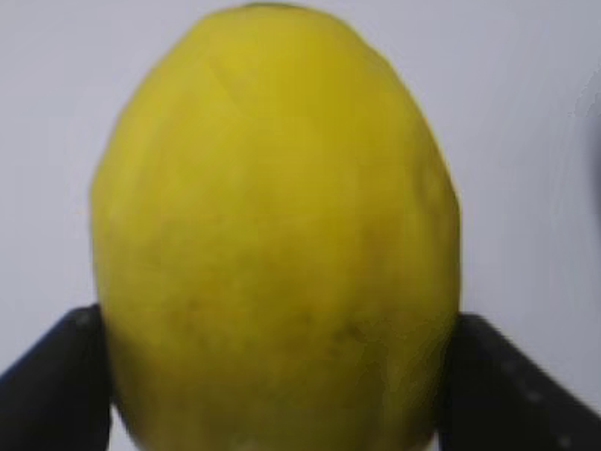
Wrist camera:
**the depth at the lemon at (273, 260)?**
I'd say 9.4 cm.

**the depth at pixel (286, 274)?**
I'd say 9.5 cm.

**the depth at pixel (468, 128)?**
I'd say 34.0 cm.

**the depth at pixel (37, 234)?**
I'd say 33.0 cm.

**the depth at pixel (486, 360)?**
I'd say 10.2 cm.

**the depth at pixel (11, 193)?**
I'd say 33.7 cm.

